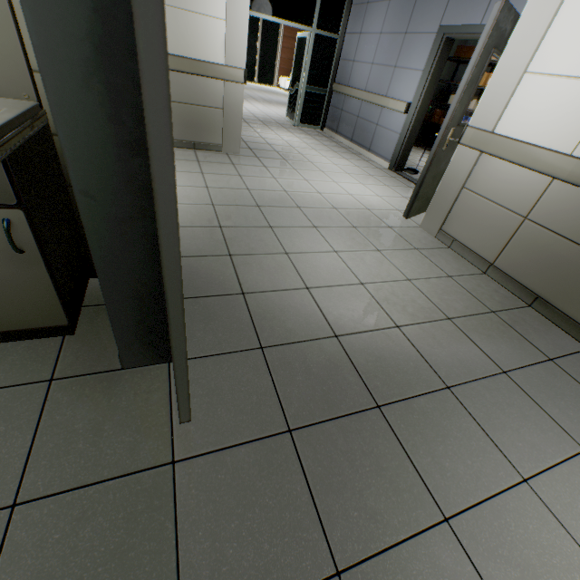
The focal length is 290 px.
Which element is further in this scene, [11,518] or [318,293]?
[318,293]

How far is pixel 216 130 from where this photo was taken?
4527 millimetres

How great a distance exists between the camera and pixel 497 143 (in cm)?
271

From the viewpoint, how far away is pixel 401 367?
1765mm

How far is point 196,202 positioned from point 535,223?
320 centimetres

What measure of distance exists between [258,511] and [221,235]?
6.91ft

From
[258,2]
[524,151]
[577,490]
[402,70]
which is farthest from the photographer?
[258,2]

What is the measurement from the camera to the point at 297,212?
3.35 metres

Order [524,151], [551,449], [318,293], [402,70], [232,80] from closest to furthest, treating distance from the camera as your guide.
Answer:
[551,449] < [318,293] < [524,151] < [232,80] < [402,70]

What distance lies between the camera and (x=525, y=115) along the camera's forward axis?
8.30 ft

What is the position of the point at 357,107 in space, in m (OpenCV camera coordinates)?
(1.55, -4.20, 6.67)

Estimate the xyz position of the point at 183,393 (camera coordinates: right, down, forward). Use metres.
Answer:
(-0.42, 0.41, 1.15)

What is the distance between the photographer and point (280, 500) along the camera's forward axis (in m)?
1.12

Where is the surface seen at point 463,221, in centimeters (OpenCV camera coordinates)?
(188, -74, 314)

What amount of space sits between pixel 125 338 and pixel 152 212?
640 mm

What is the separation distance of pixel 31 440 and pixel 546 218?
363 centimetres

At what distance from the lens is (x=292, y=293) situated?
2.15 metres

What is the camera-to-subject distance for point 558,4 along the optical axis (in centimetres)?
224

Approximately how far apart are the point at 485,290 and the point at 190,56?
4598mm

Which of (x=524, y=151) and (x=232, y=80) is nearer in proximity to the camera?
(x=524, y=151)

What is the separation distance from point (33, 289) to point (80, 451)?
0.72 meters

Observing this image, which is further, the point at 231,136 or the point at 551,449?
the point at 231,136

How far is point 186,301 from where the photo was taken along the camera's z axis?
1.89 meters
